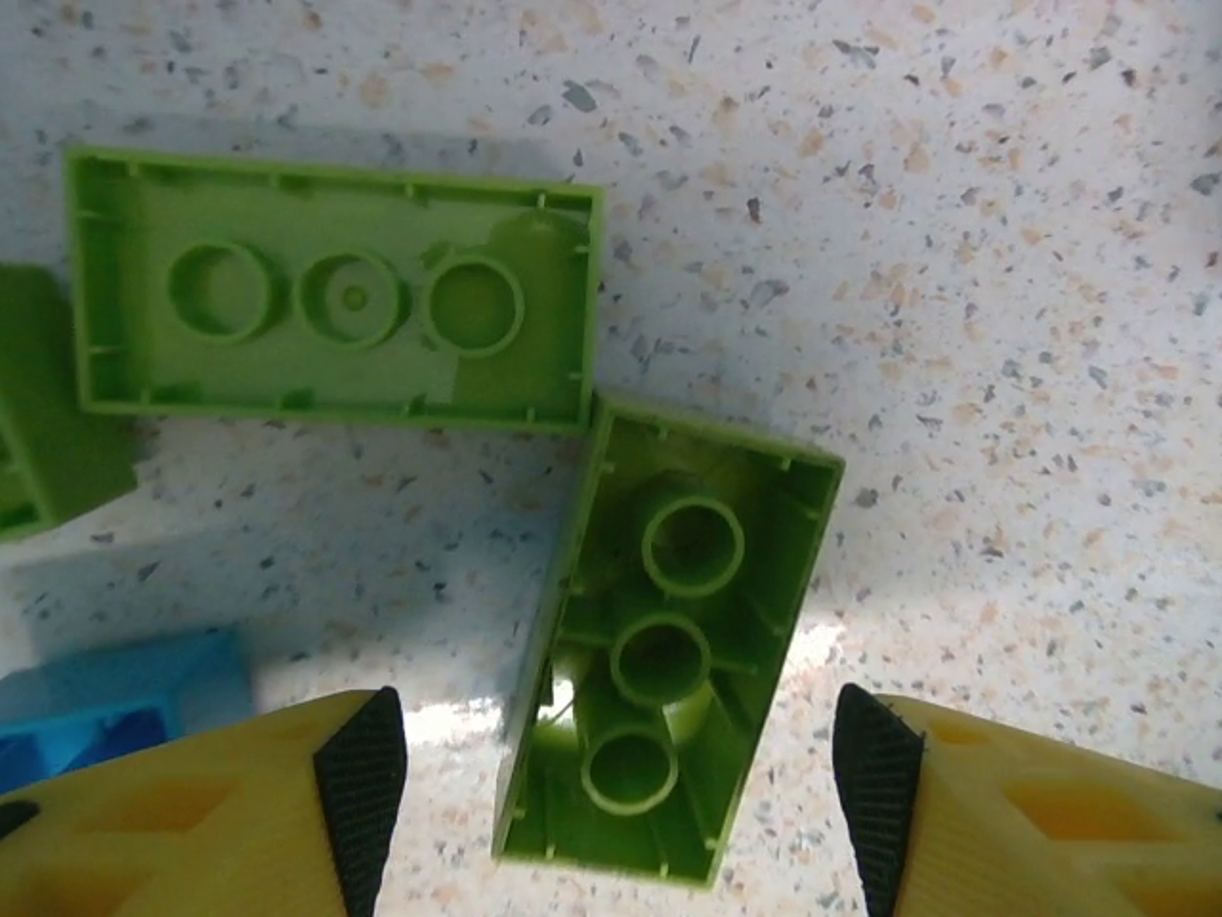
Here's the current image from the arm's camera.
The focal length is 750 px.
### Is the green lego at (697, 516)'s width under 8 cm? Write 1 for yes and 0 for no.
1

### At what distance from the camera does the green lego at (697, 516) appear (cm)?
10.3

